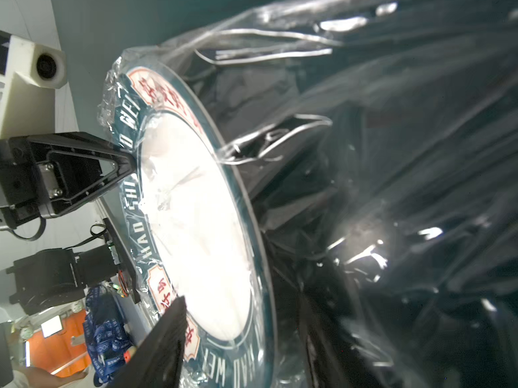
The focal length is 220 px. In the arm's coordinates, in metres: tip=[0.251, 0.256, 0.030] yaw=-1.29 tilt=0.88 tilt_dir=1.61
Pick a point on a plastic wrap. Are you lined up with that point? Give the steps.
Plastic wrap: pixel (438, 156)
Where the gripper would land if lowered vertically: (256, 307)
Offset right in the image ≈ 0.045 m
Offset up in the image ≈ 0.067 m
Image right, in the arm's axes = (cos(yaw), sin(yaw)) = (cos(-1.29), sin(-1.29)) = (0.277, -0.961)
Image up, in the arm's axes = (-sin(yaw), cos(yaw)) = (0.961, 0.277)
Move = offset right · image right + offset up · image up = 0.045 · (0.277, -0.961) + 0.067 · (0.961, 0.277) = (0.077, -0.025) m
Target = tip + move = (0.251, 0.256) + (0.077, -0.025) = (0.328, 0.231) m
Distance to move = √(0.077² + (-0.025)²) = 0.081 m
Lined up (within 0.02 m)? 0.081 ≥ 0.02, so no
